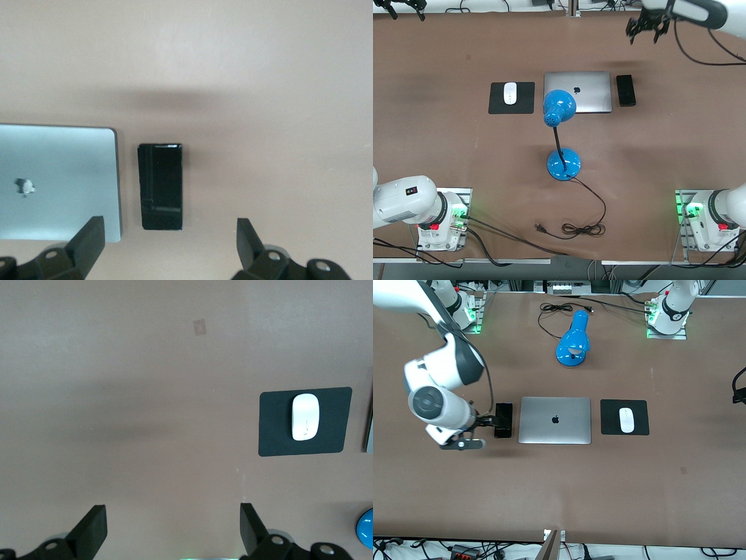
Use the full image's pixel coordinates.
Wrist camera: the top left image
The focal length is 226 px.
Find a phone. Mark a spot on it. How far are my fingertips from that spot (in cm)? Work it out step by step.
Where the fingertips would meet: pixel (173, 223), depth ≈ 16.4 cm
Phone: pixel (161, 186), depth ≈ 37.9 cm
Forward = object depth − fingertip depth = 37.9 − 16.4 = 21.5 cm
Right of the fingertips ≈ -3.3 cm
Down from the fingertips ≈ 1.8 cm
Straight-line distance = √(forward² + right² + down²) = √(21.5² + (-3.3)² + 1.8²) = 21.8 cm
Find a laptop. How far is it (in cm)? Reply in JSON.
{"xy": [58, 175], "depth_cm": 37.1}
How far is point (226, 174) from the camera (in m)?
0.382
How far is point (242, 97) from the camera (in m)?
0.347
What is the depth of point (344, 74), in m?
0.338
